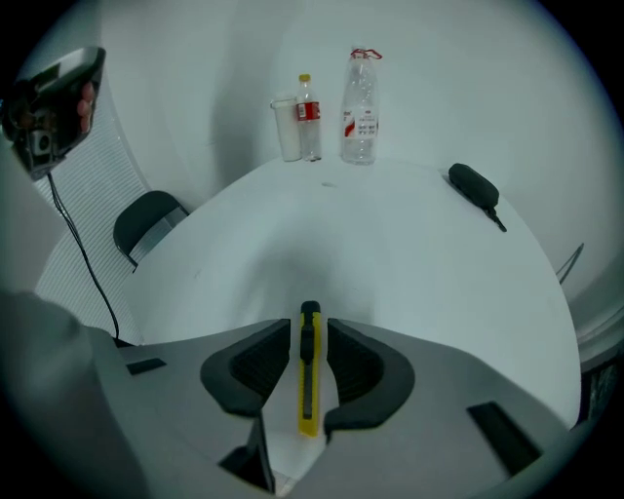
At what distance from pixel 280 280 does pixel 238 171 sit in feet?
2.224

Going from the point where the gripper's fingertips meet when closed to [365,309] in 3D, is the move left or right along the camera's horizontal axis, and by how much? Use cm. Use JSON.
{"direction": "right", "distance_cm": 5.9}

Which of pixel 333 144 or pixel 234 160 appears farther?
pixel 234 160

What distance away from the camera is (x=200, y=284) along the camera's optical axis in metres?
0.165

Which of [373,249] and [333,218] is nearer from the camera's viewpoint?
[373,249]

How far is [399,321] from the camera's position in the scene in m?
0.120

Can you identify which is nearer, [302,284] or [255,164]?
[302,284]

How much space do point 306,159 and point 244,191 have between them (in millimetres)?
241

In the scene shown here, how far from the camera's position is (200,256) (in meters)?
0.198

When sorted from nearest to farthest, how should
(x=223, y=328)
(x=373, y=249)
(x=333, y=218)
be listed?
(x=223, y=328), (x=373, y=249), (x=333, y=218)

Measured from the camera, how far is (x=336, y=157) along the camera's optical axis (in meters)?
0.444

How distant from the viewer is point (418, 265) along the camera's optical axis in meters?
0.156

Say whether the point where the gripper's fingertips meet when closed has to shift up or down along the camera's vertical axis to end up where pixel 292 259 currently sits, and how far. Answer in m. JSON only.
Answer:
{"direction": "up", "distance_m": 0.037}

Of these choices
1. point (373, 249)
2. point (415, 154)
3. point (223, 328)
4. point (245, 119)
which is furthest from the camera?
point (245, 119)

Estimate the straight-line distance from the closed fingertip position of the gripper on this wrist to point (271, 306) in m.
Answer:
0.051

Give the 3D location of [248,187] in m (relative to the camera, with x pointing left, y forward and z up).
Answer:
(0.163, 0.343, 0.151)

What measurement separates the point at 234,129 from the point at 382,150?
1.880 feet

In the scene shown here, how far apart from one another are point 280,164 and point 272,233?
13.75 inches

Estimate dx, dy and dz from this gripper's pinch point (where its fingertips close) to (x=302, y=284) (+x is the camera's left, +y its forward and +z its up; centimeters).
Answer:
(0.3, 5.1, 1.2)

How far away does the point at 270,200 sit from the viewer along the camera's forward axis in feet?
0.928

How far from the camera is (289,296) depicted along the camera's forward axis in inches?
5.86

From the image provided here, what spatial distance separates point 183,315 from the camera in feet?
0.449

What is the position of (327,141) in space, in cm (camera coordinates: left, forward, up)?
(-5.1, 43.8, 35.8)

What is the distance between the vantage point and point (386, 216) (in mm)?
220

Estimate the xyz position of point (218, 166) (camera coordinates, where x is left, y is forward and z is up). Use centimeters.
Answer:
(47.3, 61.9, 41.0)

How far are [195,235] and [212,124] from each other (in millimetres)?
606

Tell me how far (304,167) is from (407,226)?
0.330 metres
